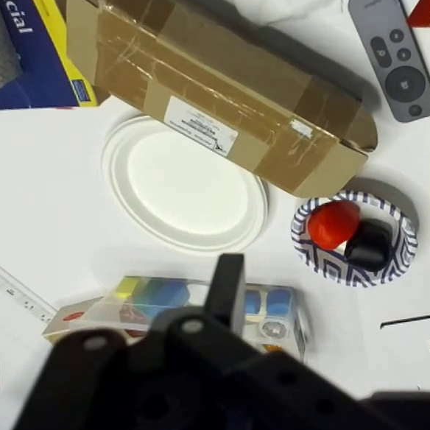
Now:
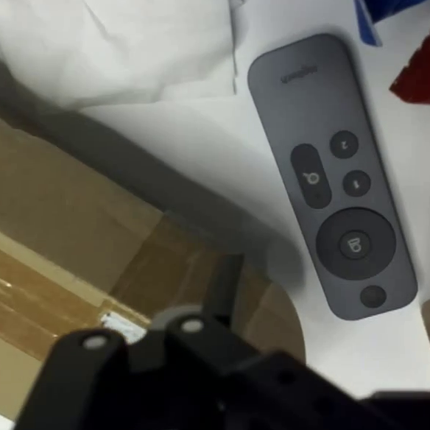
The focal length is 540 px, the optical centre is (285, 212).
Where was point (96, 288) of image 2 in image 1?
[287, 109]
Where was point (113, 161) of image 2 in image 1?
[284, 48]
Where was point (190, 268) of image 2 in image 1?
[324, 100]
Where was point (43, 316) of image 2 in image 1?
[266, 122]
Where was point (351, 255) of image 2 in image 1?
[403, 89]
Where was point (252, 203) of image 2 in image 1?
[352, 66]
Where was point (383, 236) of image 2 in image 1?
[419, 80]
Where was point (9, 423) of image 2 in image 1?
[239, 178]
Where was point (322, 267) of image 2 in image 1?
[388, 96]
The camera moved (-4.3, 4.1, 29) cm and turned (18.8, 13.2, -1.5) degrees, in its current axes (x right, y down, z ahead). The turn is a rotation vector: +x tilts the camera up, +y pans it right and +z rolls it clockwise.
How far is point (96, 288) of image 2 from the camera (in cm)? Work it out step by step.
Same point in image 1: (287, 109)
Lens distortion: small
Without the rotation = (287, 109) rotated by (-18.8, -13.2, 1.5) degrees = (160, 287)
Shift in x = 160 − 96 = 64 px
Pixels from centre = 160 − 285 = -125 px
Depth = (focal length × move right − pixels from centre × move ahead) / shift = (540 × (-4.3) − (-125) × 29) / 64 = (-2322 − (-3625)) / 64 = 1303 / 64 = 20.4 cm
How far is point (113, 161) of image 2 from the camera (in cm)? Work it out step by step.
Same point in image 1: (284, 48)
Lens distortion: small
Without the rotation = (284, 48) rotated by (-18.8, -13.2, 1.5) degrees = (161, 227)
Shift in y = 227 − 161 = 66 px
Pixels from centre = 227 − 212 = 15 px
Depth = (focal length × move down − pixels from centre × move ahead) / shift = (540 × 4.1 − 15 × 29) / 66 = (2214 − 435) / 66 = 1779 / 66 = 27.0 cm
